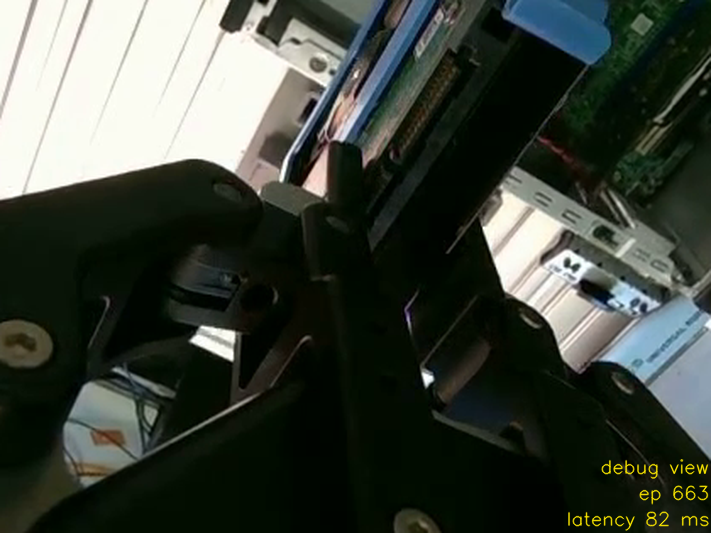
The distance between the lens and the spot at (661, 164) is 544 millimeters.
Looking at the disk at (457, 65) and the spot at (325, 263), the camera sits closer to the spot at (325, 263).
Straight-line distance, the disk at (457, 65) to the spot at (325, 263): 52 millimeters.
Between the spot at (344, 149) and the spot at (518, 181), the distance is 266 millimeters.
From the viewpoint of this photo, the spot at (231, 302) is 114 millimeters away.
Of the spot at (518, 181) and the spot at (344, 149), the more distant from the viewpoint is the spot at (518, 181).
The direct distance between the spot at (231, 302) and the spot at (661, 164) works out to 515 millimeters.
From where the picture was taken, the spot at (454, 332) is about 132 millimeters away.
